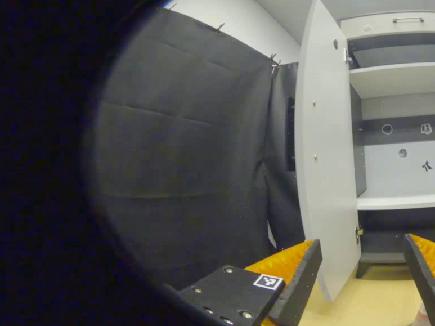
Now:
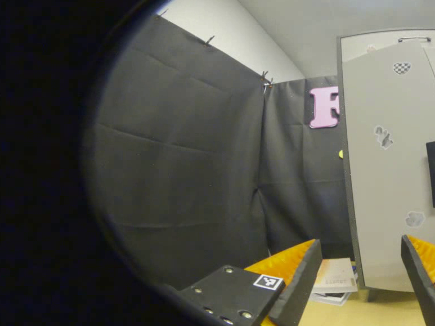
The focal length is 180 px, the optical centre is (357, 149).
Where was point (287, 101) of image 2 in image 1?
[294, 80]
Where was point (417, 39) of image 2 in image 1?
[411, 19]
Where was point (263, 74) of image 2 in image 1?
[272, 56]
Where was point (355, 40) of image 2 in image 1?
[353, 21]
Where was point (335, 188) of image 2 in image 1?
hidden
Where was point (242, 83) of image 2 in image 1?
[251, 64]
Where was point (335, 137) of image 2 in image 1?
hidden
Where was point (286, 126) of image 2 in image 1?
[292, 104]
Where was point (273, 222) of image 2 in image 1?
[274, 193]
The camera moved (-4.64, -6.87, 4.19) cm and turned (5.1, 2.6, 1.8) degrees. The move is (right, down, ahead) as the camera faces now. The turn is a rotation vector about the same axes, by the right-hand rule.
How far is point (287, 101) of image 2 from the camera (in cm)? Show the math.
In image 1: (294, 80)
Lens distortion: too large to triangulate
Depth ≈ 119.0 cm
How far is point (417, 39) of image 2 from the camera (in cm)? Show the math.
In image 1: (411, 19)
Lens distortion: too large to triangulate
Depth ≈ 50.3 cm
